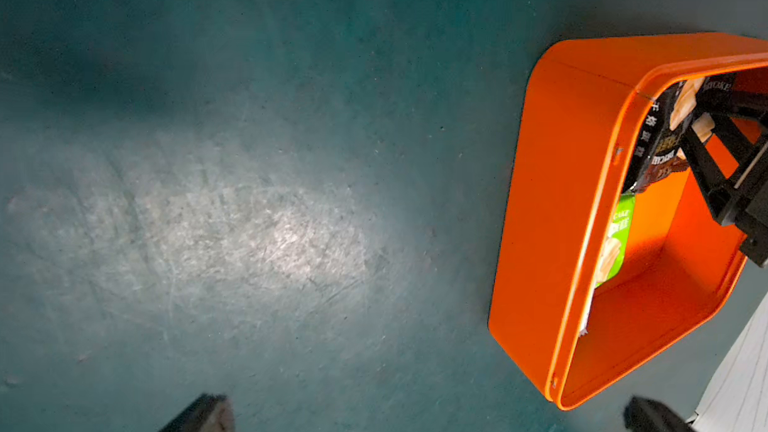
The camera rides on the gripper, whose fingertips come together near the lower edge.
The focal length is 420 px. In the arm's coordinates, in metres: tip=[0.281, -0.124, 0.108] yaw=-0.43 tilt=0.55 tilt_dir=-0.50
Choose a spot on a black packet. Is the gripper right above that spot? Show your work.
Black packet: pixel (661, 149)
Going straight down, the gripper lands at: (303, 217)
Offset right in the picture ≈ 0.187 m
Offset up in the picture ≈ -0.005 m (as if seen from straight overhead; perspective puts the point's pixel above the landing spot)
Picture right, in the arm's axes = (cos(yaw), sin(yaw)) = (cos(-0.43), sin(-0.43)) = (0.909, -0.417)
Picture up, in the arm's axes = (-sin(yaw), cos(yaw)) = (0.417, 0.909)
Move = offset right × picture right + offset up × picture up = 0.187 × (0.909, -0.417) + (-0.005) × (0.417, 0.909) = (0.168, -0.083) m
Target = tip + move = (0.281, -0.124) + (0.168, -0.083) = (0.449, -0.207) m
Distance to move = √(0.168² + (-0.083)²) = 0.187 m
Lined up (within 0.02 m)? 0.187 ≥ 0.02, so no
